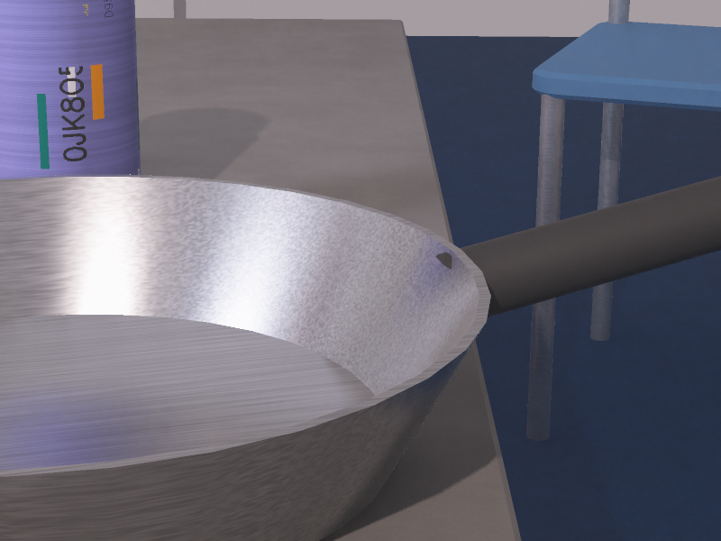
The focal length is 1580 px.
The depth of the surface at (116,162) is 23.4 in.
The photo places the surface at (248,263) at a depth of 20.5 in.
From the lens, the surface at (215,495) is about 13.2 in away.
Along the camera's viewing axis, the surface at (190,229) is 20.8 in out.
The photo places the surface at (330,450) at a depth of 13.8 in.
